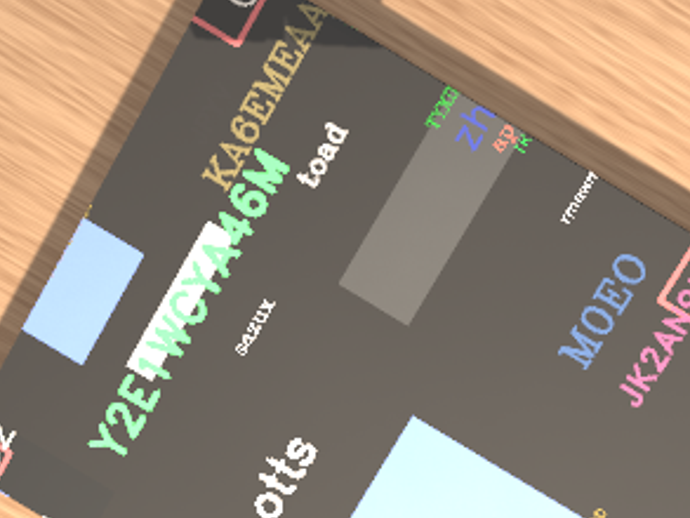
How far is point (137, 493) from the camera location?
0.309 meters

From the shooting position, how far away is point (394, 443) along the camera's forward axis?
0.970ft

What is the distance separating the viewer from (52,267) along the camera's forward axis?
31.8cm

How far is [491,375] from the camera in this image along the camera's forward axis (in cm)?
28.9

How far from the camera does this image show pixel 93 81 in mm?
310

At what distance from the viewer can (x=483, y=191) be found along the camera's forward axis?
285 mm

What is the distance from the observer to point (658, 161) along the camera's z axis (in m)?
0.287
